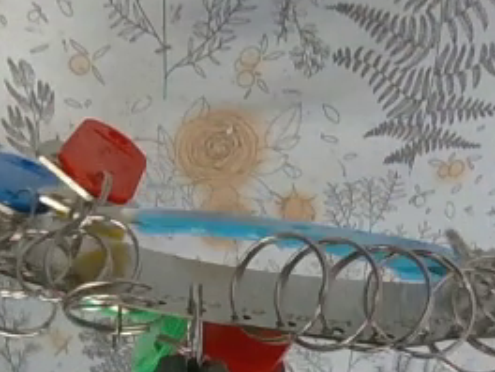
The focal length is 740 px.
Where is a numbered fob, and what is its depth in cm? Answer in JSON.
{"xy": [14, 181], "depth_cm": 17.9}
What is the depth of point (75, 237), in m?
0.167
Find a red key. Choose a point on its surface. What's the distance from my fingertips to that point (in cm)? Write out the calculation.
Where the fingertips would meet: at (194, 367), depth ~ 14.9 cm
Red key: at (98, 149), depth ~ 19.1 cm
Ahead = object depth - fingertip depth = 19.1 - 14.9 = 4.2 cm
Right of the fingertips ~ -2.5 cm
Down from the fingertips ~ -5.1 cm
Distance = sqrt(ahead**2 + right**2 + down**2) = sqrt(4.2**2 + (-2.5)**2 + (-5.1)**2) = 7.1 cm
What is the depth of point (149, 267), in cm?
15.8
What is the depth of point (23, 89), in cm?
33.4
